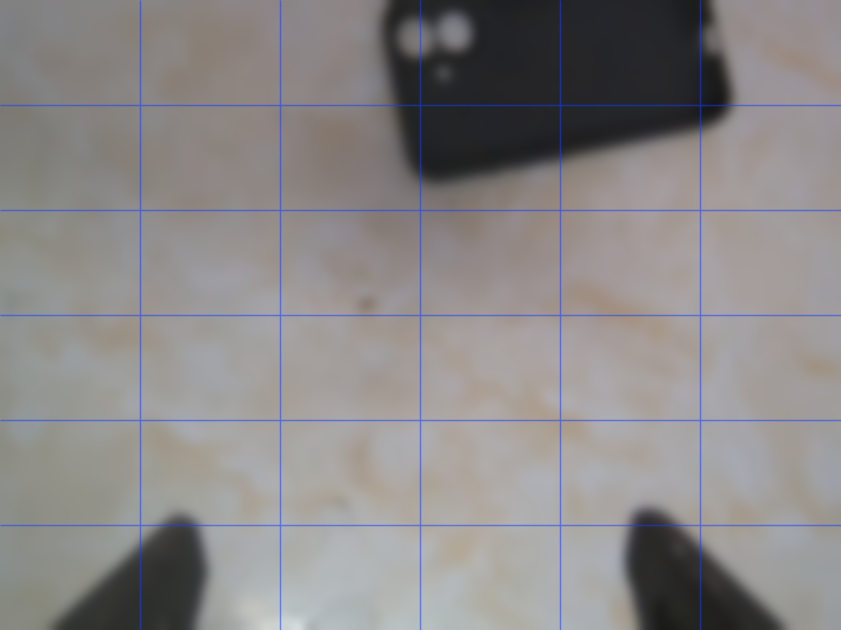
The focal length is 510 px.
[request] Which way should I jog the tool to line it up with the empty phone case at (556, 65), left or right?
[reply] Right
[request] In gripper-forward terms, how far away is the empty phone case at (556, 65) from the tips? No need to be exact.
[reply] Approximately 17 centimetres
